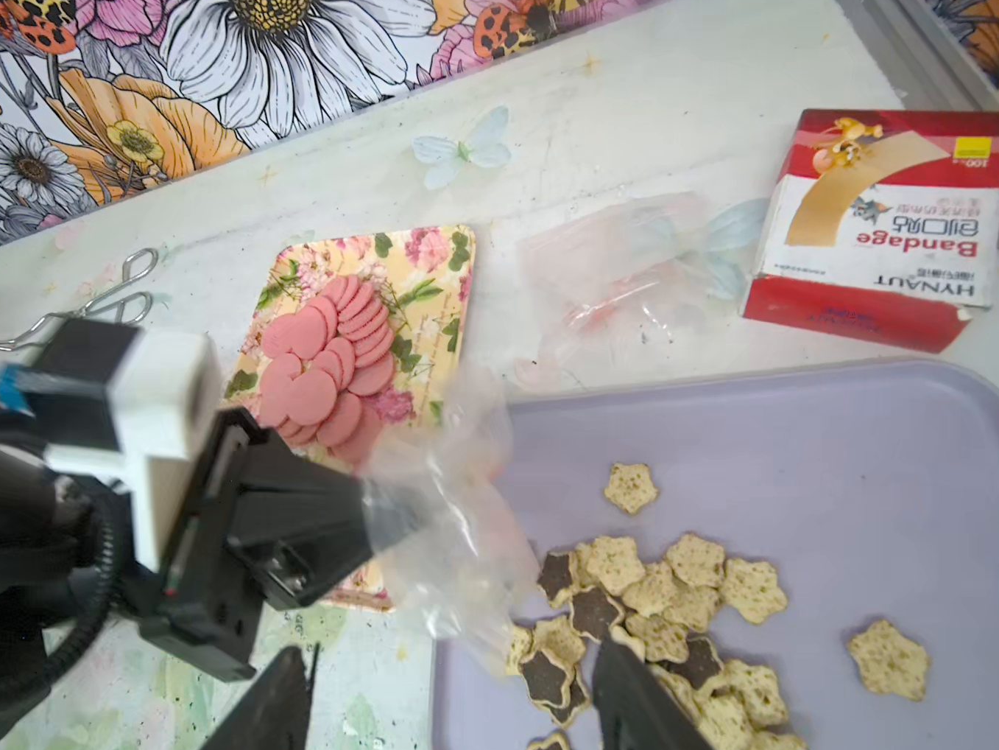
In comparison to the red bandage box seen at (876, 256), how is the floral tray seen at (415, 265) placed relative to the camera: closer or farther?
A: closer
B: farther
-> B
Picture-wise, does getting the purple tray seen at (861, 474) to the red bandage box seen at (876, 256) require moving it down or up?
A: up
B: down
-> A
The purple tray seen at (861, 474): which way does the floral tray seen at (415, 265) have to move to get there, right or left?
A: left
B: right
-> B
What horizontal direction, left or right, takes the red bandage box seen at (876, 256) to the floral tray seen at (415, 265) in this picture?
A: left
B: right
-> A
The floral tray seen at (415, 265) is the target. Does the purple tray seen at (861, 474) need to go farther from the camera or closer to it to reach it? Choose one.
A: closer
B: farther
-> B
To place the purple tray seen at (861, 474) at the floral tray seen at (415, 265), would a person move it down or up in the picture?
A: up
B: down
-> A
